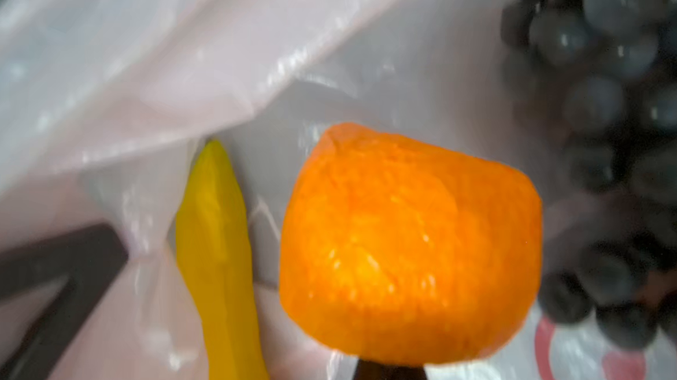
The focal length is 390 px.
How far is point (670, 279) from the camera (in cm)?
12.5
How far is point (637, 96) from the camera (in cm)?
11.7
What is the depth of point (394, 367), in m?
0.079
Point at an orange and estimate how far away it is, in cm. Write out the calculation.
Pixel: (411, 225)
Edge pixels: (284, 219), (536, 291)
Span in pixels = sqrt((536 - 284)^2 + (291 - 219)^2) = 262 px
Real span ≈ 5.3 cm
Depth = focal length * real span / span in pixels = 390 * 5.3 / 262 = 7.9 cm
